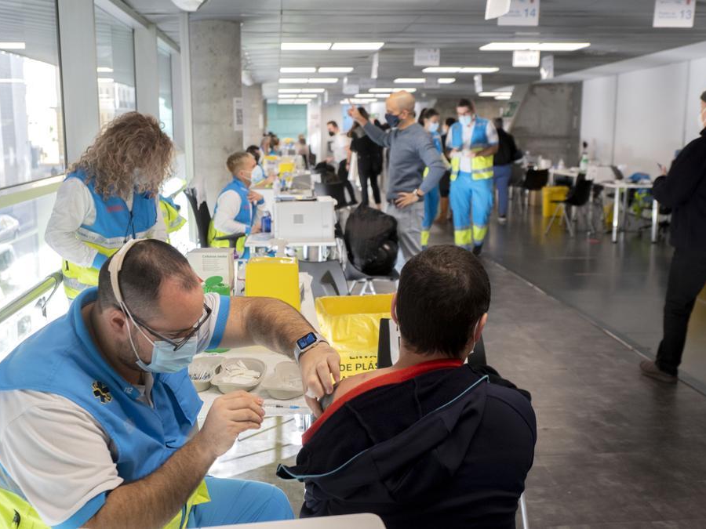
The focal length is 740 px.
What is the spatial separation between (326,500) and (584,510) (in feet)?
6.30

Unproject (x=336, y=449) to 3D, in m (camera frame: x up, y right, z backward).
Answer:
(-0.35, -0.03, -1.42)

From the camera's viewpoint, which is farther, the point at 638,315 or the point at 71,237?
the point at 638,315

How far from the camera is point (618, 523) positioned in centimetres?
292

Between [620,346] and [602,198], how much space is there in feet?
22.7

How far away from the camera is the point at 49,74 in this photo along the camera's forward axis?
5.52m

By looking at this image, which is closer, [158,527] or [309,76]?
[158,527]

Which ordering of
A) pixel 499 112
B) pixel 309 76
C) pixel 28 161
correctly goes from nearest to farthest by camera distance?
pixel 28 161, pixel 309 76, pixel 499 112

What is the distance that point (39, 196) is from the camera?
483 cm

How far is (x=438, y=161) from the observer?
620 centimetres

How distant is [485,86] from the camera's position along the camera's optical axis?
20210 millimetres

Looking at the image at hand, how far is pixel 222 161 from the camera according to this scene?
29.4ft

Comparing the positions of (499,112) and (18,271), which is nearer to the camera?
(18,271)

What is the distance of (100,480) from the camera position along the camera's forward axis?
1315 millimetres

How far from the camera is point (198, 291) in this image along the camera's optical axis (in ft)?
5.11

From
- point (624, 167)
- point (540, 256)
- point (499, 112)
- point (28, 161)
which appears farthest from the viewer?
point (499, 112)

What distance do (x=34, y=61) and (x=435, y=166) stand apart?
3.10 m

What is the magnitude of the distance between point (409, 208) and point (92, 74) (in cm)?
272

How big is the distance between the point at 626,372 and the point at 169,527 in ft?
12.2

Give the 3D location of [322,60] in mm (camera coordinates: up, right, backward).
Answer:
(3778, -568, -13737)

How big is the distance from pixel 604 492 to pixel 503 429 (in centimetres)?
209

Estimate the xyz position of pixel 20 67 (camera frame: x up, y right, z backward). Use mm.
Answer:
(1319, -2224, -5085)

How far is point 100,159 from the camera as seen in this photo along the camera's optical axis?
132 inches
